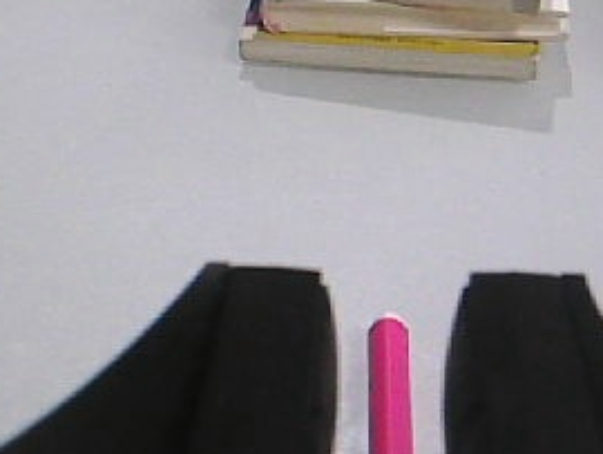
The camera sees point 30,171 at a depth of 51 cm.
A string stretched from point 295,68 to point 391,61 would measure 5 cm.
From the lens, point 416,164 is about 50 cm away.
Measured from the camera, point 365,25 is 55 cm away.
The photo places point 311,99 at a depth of 54 cm.
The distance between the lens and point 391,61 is 55 cm.
